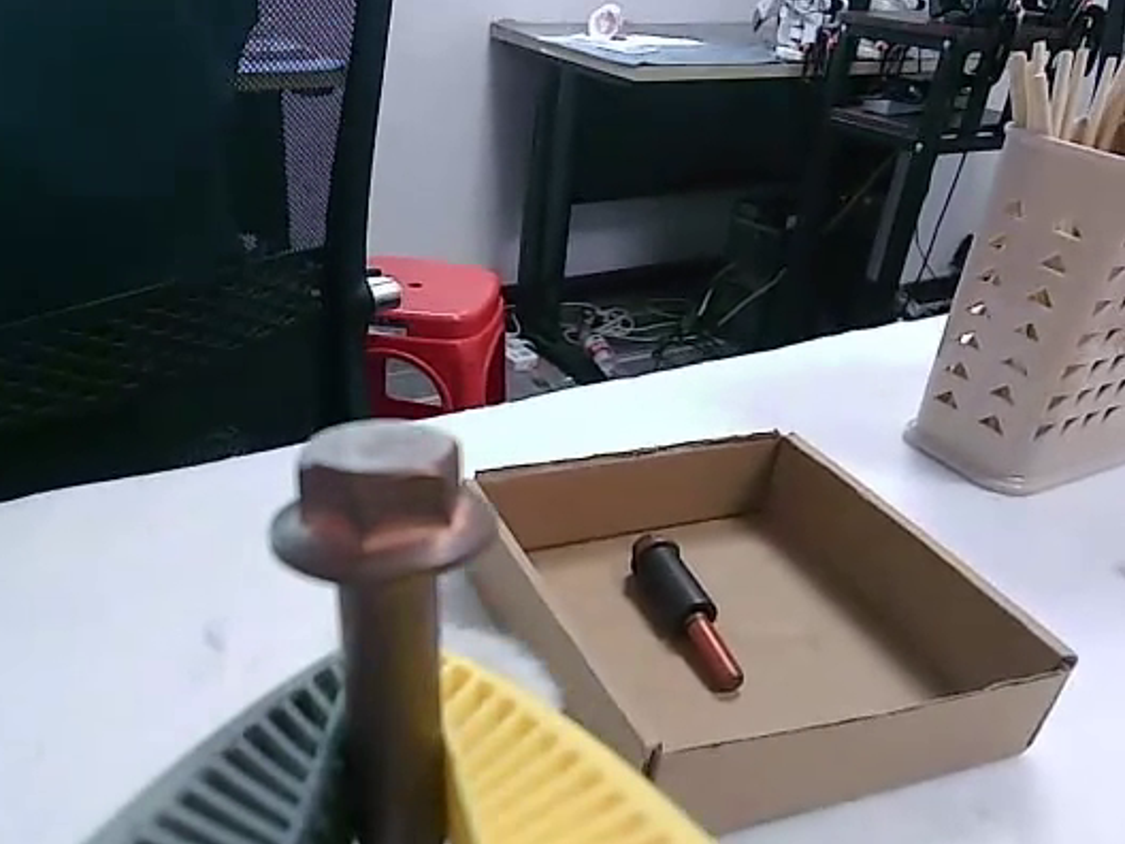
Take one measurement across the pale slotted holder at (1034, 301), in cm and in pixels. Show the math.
Actual span ≈ 15.9 cm
Edge pixels: (1003, 490), (1115, 155)
Span in pixels = √((1115 - 1003)² + (490 - 155)²) = 353 px
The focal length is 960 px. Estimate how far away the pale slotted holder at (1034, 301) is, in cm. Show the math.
Distance = focal length × actual span / span in pixels = 960 × 15.9 / 353 = 43.2 cm
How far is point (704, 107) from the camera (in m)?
2.283
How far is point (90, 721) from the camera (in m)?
0.331
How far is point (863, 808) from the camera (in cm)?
30.2
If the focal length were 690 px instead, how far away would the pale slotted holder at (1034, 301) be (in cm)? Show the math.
Distance = focal length × actual span / span in pixels = 690 × 15.9 / 353 = 31.1 cm
